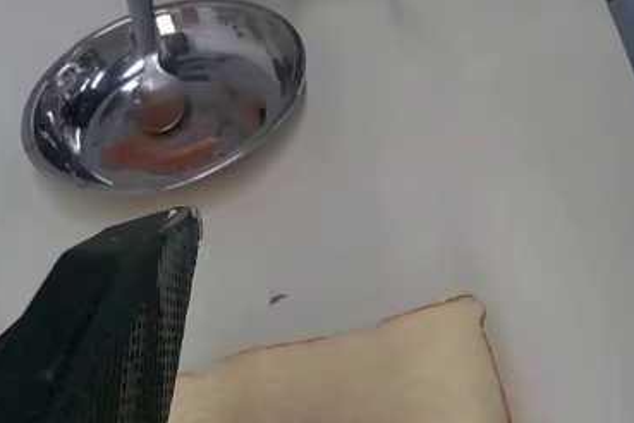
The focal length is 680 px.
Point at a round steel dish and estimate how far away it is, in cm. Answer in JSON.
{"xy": [232, 52], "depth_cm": 36.3}
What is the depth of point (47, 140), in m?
0.321
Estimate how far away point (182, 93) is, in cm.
35.4
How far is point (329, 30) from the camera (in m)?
0.378
